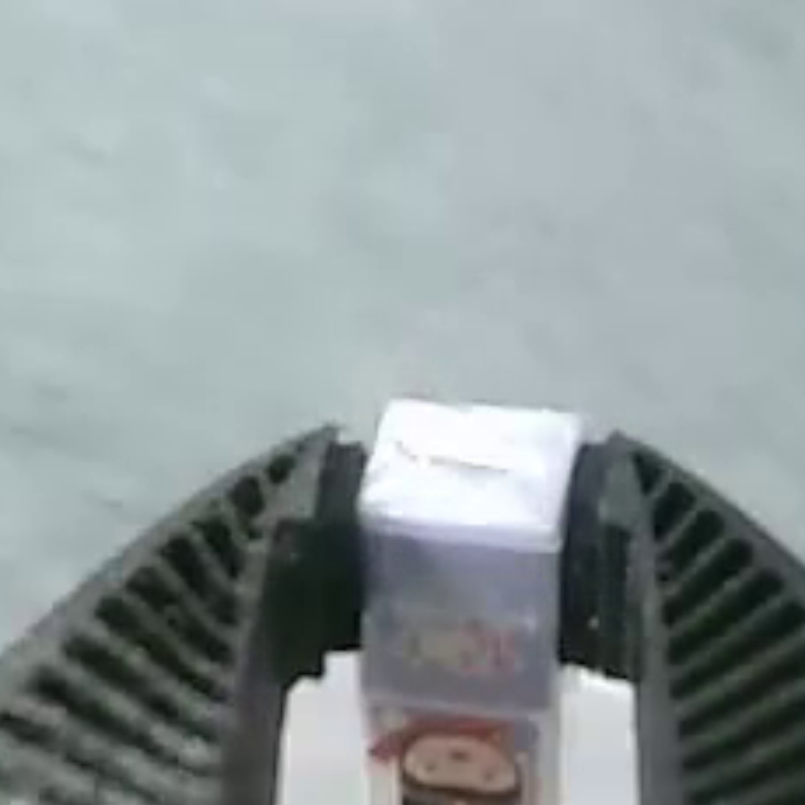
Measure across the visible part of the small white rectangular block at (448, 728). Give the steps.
Actual size ≈ 1.7 cm
Endpoints: (360, 726), (556, 732)
Size in pixels = √((556 − 360)² + (732 − 726)²) = 196 px
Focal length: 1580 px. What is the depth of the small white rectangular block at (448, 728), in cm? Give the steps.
Depth = focal length × actual size ÷ size in pixels = 1580 × 1.7 ÷ 196 = 13.7 cm
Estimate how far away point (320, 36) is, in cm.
54.6
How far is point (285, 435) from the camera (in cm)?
45.3
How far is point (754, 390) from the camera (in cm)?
43.6
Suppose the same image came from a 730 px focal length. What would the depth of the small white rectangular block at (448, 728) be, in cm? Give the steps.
Depth = focal length × actual size ÷ size in pixels = 730 × 1.7 ÷ 196 = 6.3 cm
